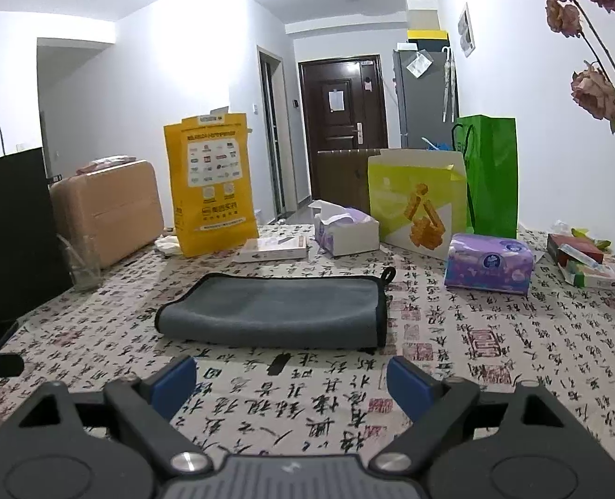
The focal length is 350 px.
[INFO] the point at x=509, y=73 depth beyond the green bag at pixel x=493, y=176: 0.70 meters.
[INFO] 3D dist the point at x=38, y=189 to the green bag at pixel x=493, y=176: 0.91 meters.
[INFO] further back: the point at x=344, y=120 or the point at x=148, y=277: The point at x=344, y=120.
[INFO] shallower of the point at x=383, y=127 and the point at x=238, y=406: The point at x=238, y=406.
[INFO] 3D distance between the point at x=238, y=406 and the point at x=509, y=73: 1.74 meters.
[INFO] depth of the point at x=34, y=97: 2.11 meters.
